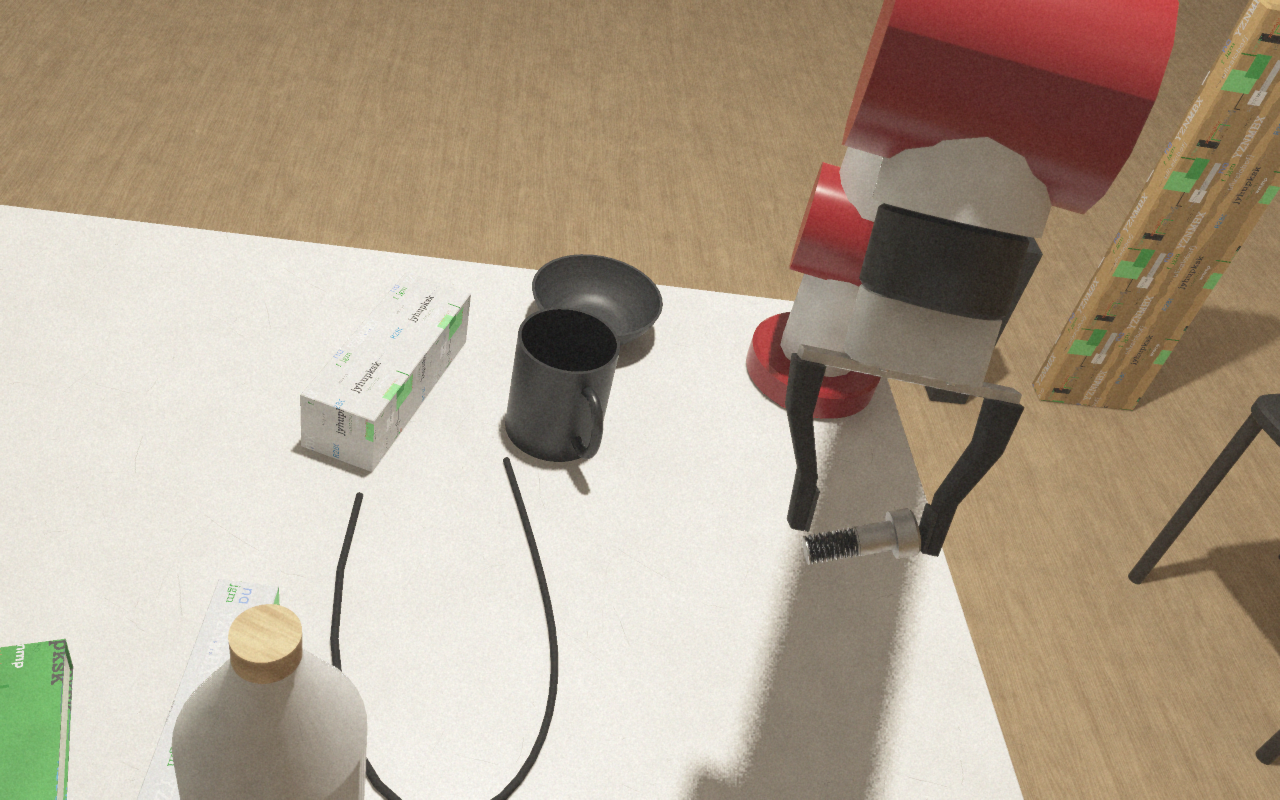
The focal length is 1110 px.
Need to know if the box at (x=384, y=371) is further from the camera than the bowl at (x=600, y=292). no
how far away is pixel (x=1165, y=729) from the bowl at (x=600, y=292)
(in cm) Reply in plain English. I'd say 133.2 centimeters.
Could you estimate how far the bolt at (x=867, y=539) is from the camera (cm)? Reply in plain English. It's roughly 56.6 centimeters from the lens.
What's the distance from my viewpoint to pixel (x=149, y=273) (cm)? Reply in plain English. I'd say 110.0 centimeters.
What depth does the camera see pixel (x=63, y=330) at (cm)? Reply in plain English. Approximately 101.9 centimeters.
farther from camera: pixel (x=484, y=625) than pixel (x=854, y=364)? yes
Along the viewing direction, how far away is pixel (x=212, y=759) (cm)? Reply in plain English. The camera is 48.7 centimeters from pixel (x=212, y=759).
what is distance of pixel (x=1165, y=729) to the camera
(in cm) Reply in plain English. About 186.9 centimeters from the camera.
